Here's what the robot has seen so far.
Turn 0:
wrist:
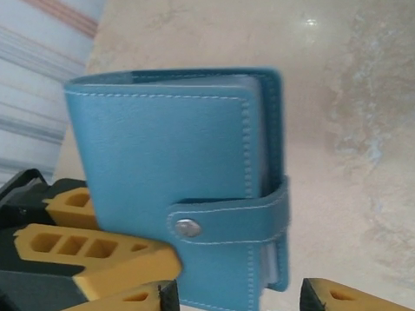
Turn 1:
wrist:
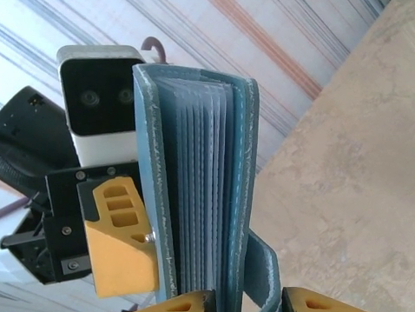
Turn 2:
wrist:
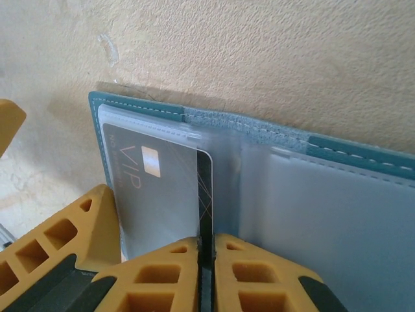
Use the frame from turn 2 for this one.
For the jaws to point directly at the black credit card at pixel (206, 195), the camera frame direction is up.
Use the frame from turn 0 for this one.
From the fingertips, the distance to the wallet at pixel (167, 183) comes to 5 centimeters.
